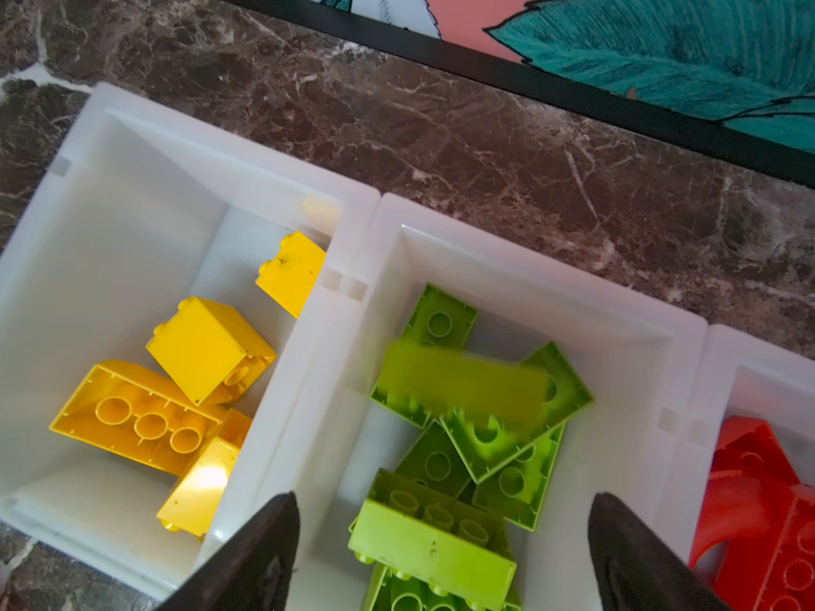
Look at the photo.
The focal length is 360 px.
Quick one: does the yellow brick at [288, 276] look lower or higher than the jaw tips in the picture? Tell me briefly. The yellow brick at [288, 276] is higher in the picture.
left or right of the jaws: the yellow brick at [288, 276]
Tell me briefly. The yellow brick at [288, 276]? left.
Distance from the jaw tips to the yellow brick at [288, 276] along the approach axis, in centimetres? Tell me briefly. Approximately 9.6 centimetres.
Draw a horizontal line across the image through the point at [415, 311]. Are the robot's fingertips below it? Yes.
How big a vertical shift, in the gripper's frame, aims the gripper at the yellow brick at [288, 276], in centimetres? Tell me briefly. Around 2.4 centimetres up, I think.
